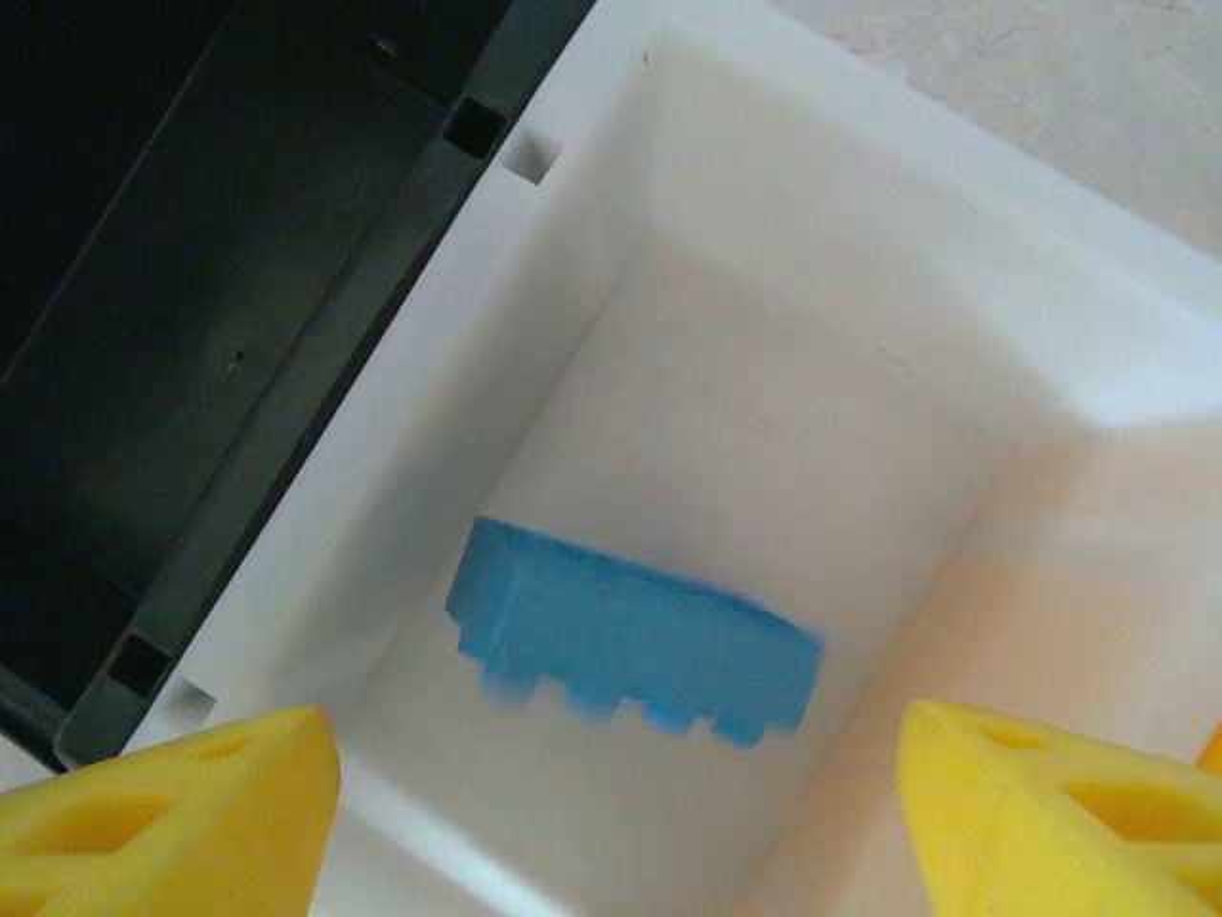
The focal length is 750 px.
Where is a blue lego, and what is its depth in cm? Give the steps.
Pixel: (541, 606)
Endpoints: (449, 594), (806, 704)
Size in the image = √((806 - 449)² + (704 - 594)²) = 374 px
Physical size ≈ 7.3 cm
Distance = focal length · physical size / size in the image = 750 · 7.3 / 374 = 14.6 cm
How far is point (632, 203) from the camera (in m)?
0.145
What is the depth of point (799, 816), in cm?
17.0
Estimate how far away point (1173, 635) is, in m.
0.098
